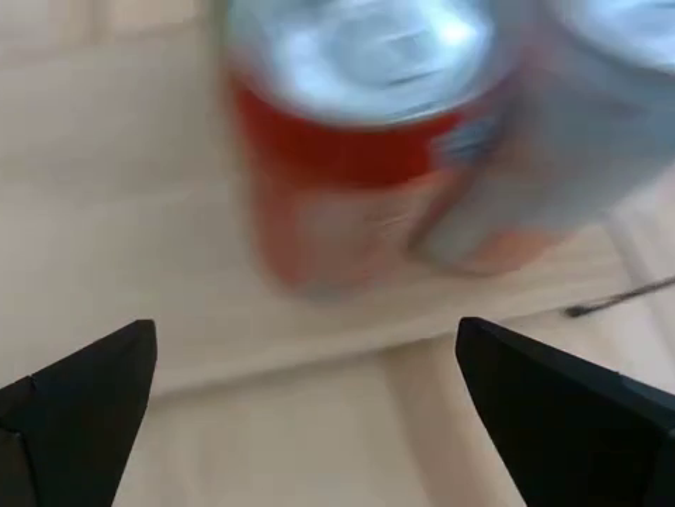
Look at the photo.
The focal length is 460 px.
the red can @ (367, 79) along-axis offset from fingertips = 7 mm
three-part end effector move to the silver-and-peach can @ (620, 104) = right 68 mm / up 52 mm / forward 11 mm
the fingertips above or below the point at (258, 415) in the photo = above
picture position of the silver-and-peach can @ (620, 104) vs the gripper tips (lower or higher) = higher
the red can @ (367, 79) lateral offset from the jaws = right 10 mm
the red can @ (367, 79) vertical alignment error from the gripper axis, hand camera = up 57 mm
